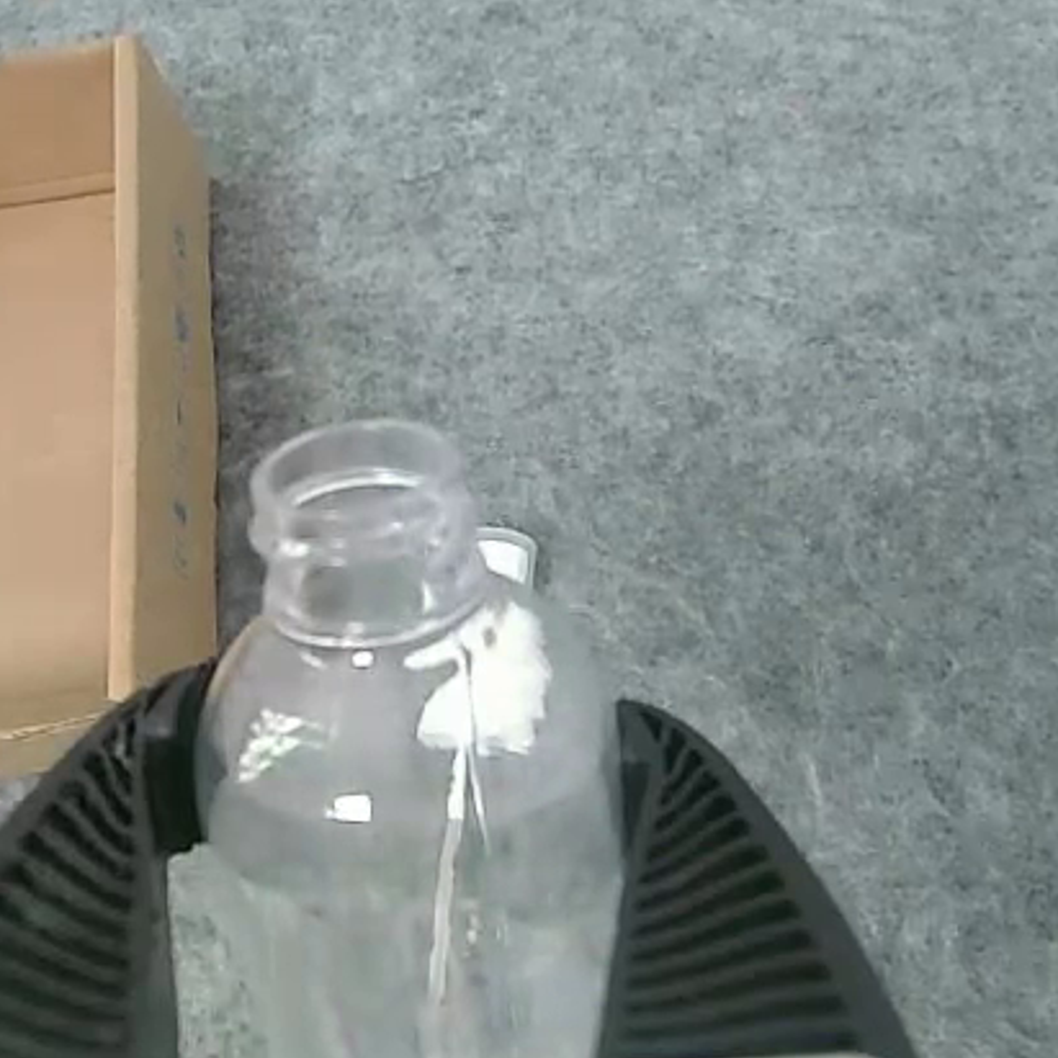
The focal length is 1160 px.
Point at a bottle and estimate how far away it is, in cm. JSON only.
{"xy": [410, 740], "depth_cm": 11.7}
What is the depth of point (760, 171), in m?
0.307
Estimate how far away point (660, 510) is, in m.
0.276
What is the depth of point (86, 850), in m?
0.103
